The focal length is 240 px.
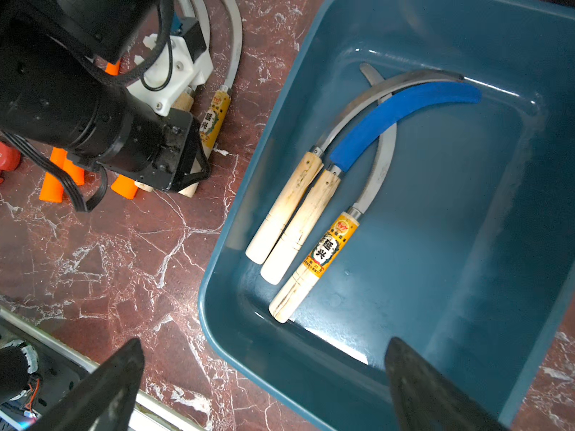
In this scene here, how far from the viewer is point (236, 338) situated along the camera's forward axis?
0.765 feet

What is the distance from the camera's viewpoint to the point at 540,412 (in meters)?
0.253

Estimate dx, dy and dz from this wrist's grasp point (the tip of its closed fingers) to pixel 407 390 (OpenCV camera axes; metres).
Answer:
(0.050, 0.006, -0.007)

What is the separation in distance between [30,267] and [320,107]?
1.525ft

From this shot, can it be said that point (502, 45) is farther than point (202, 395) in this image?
No

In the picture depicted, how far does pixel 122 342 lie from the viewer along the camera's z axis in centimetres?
30.0

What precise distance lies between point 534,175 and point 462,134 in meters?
0.068

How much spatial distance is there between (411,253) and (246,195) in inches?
7.07

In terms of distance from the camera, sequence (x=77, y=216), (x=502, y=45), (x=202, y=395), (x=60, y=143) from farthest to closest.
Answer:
(x=77, y=216) > (x=202, y=395) > (x=502, y=45) > (x=60, y=143)

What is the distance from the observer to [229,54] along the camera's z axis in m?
0.310

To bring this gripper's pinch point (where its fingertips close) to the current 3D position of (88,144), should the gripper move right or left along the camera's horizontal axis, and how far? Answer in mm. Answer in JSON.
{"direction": "left", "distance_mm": 121}

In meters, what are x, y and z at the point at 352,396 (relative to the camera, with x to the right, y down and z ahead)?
(0.060, 0.162, 0.242)

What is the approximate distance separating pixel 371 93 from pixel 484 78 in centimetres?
10.9

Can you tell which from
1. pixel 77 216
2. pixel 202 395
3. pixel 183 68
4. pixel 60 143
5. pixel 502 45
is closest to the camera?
pixel 60 143

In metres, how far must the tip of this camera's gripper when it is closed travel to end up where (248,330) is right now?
0.174

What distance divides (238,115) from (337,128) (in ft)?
0.410

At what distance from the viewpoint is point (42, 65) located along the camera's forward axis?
0.109 meters

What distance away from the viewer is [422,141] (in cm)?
27.4

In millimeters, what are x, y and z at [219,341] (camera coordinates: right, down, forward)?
(-63, 106, 215)

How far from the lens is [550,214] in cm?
22.7

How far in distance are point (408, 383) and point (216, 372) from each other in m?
0.265

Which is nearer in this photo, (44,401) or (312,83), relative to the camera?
(312,83)

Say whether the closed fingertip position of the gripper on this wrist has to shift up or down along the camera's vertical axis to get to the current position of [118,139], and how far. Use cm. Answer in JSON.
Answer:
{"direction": "up", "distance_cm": 9.9}

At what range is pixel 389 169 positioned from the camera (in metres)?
0.275

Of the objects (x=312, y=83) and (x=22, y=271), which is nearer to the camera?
(x=312, y=83)

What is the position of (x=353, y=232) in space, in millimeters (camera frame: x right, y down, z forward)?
(66, 17, 258)

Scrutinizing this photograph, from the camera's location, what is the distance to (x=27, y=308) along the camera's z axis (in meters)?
0.320
